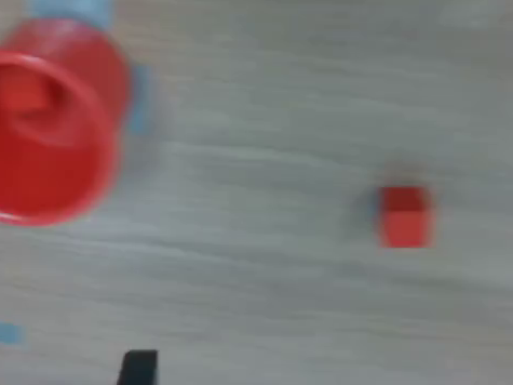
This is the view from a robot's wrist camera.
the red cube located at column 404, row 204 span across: 2.7 cm
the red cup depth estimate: 37.9 cm
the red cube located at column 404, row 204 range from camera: 37.3 cm
